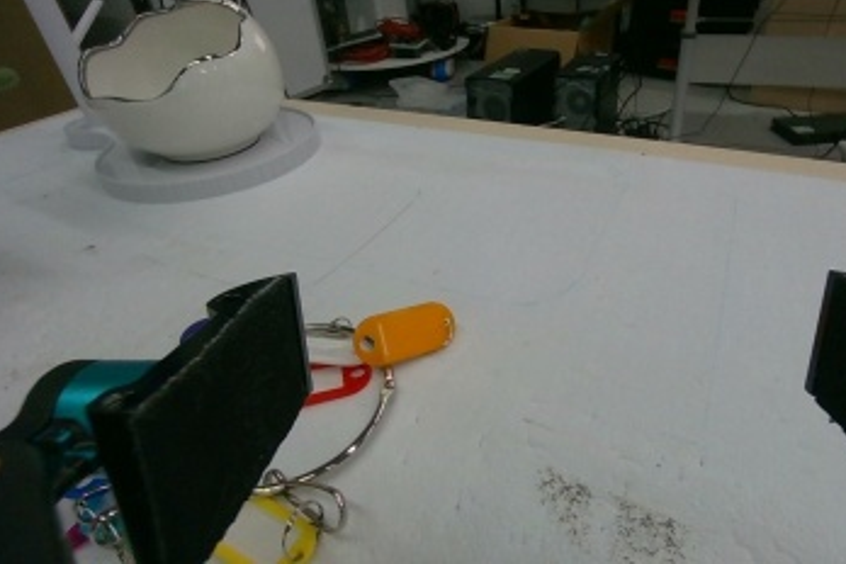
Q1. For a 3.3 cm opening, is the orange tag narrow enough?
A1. yep

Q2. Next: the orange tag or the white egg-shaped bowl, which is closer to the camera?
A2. orange tag

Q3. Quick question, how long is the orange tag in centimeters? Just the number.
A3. 4.3

